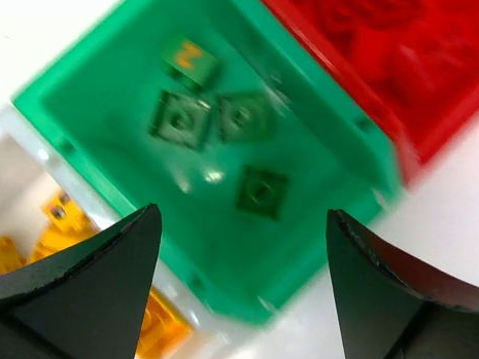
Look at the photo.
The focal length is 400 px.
Input: Which of the image's two halves, left or right, should you print if you want the part of the red container @ <418, 10> out of the print?
Options: left | right
Output: left
Input: After a horizontal flip (left swapped with right), which half of the image would the part of the red container @ <418, 10> be in, left or right?
Options: left | right
Output: left
